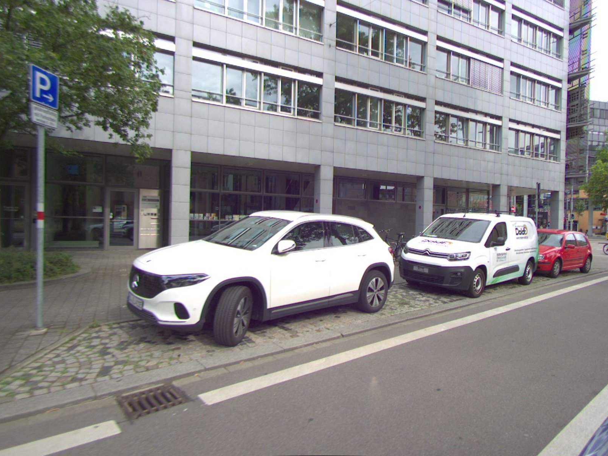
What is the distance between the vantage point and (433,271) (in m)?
7.92

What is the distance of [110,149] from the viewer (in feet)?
47.2

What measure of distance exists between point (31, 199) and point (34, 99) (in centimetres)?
1133

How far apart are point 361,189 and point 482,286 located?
22.2 metres

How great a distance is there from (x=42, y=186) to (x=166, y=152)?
14.7 ft

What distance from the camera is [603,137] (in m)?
71.9

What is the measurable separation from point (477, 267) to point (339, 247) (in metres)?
3.67

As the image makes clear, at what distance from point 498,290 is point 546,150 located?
765 inches

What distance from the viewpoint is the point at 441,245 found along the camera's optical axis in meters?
8.03

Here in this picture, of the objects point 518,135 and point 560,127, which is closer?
point 518,135

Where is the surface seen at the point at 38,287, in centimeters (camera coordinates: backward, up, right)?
(-755, -110, -509)

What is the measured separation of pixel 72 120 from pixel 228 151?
17.3ft

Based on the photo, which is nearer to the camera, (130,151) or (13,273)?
(13,273)

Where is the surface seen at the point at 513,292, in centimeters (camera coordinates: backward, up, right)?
(-845, -143, 483)

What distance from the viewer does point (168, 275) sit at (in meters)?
4.44

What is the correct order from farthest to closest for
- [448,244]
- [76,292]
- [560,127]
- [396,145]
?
[560,127] > [396,145] > [448,244] > [76,292]

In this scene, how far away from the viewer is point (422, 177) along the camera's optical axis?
19.0 metres

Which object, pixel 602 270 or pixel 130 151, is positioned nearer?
pixel 130 151

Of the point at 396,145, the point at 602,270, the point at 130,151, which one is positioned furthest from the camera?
the point at 396,145

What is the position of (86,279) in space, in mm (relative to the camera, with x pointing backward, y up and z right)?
(-8424, -1078, -4687)

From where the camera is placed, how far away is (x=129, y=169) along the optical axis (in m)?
21.6

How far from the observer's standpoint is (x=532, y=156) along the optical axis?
882 inches

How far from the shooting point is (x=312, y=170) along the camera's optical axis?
719 inches
